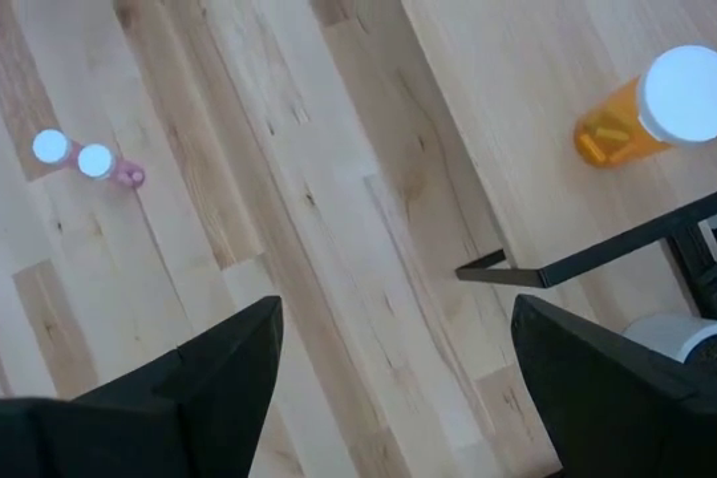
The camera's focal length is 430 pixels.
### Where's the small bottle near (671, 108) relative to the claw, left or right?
Right

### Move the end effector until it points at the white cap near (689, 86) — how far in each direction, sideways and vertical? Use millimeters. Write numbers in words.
One hundred forty-one millimetres right and fifty-three millimetres up

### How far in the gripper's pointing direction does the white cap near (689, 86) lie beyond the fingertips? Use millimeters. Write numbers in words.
One hundred thirteen millimetres

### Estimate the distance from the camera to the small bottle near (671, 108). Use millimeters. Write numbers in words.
One hundred ninety-five millimetres

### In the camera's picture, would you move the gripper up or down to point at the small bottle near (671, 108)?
Up

